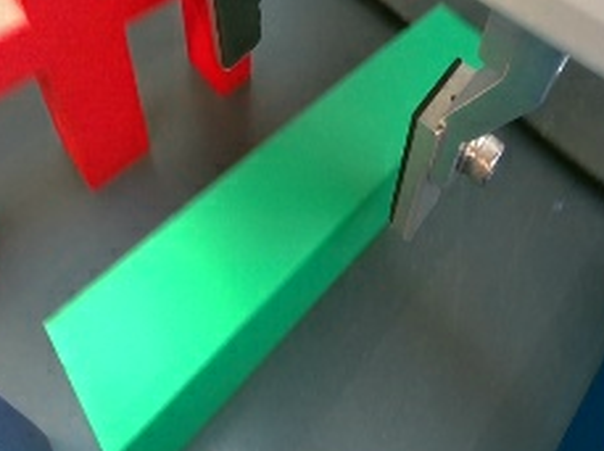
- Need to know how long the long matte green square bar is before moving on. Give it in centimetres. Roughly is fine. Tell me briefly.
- Roughly 20 centimeters at its longest.
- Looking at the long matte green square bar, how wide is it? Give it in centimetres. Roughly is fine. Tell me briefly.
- Around 5 centimeters across.
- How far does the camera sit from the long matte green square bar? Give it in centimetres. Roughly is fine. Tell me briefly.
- 12 centimeters, roughly.
